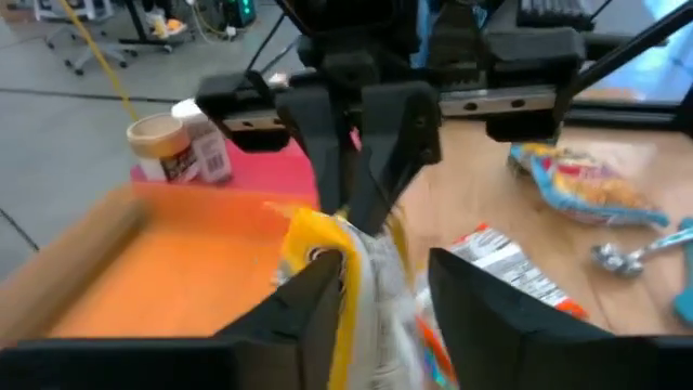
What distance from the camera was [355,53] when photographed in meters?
0.161

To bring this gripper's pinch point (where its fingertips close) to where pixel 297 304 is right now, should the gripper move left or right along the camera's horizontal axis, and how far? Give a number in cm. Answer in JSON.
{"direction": "left", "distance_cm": 2.0}

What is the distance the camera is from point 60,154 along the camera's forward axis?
2.218 metres

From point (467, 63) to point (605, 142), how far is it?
512mm

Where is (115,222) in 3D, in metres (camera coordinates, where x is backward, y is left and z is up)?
(-0.372, 0.250, -0.026)

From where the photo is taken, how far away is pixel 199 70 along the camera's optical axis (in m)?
3.254

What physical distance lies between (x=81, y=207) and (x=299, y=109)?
2.133m

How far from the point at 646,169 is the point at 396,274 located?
513 mm

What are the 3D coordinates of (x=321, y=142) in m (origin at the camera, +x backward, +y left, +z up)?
(-0.157, 0.013, 0.025)

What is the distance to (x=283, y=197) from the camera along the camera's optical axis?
0.350 metres

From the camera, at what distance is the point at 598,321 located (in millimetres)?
303

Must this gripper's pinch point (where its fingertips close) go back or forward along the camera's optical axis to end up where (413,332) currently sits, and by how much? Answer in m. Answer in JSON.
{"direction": "forward", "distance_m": 0.033}

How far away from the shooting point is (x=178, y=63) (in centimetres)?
346.5

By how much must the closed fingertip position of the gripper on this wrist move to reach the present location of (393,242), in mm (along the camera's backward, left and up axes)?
(-47, -10, 0)

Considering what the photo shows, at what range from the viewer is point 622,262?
334 mm

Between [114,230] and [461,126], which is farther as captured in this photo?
[461,126]

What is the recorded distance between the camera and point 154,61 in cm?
354.7

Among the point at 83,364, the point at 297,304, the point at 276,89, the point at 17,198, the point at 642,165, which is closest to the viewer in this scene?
the point at 83,364

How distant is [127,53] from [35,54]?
110.6 centimetres

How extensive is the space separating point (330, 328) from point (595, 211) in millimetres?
385

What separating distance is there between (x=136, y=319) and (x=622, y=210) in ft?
1.637

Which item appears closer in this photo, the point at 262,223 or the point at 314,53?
the point at 314,53

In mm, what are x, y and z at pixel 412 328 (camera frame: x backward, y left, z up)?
(-143, -26, -53)

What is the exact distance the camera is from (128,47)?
12.274 feet

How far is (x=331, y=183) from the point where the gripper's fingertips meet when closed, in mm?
50

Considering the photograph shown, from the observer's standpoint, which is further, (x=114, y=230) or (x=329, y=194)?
(x=114, y=230)

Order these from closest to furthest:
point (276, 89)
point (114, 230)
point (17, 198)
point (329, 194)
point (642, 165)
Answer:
point (329, 194), point (276, 89), point (114, 230), point (642, 165), point (17, 198)
